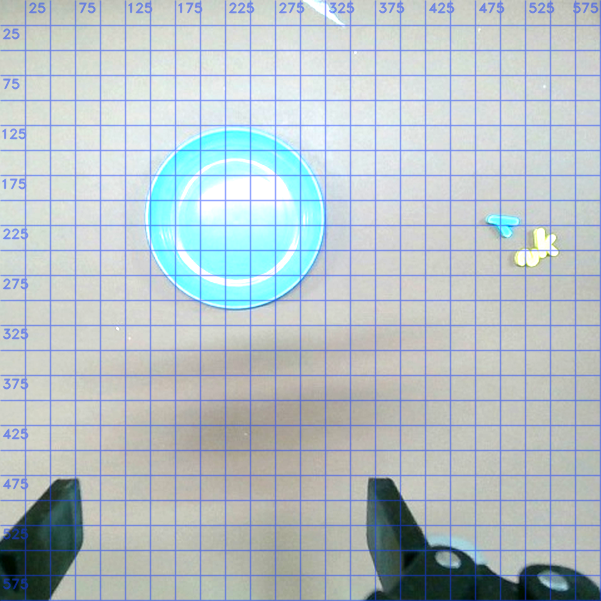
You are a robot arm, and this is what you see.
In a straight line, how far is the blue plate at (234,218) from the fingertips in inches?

16.6

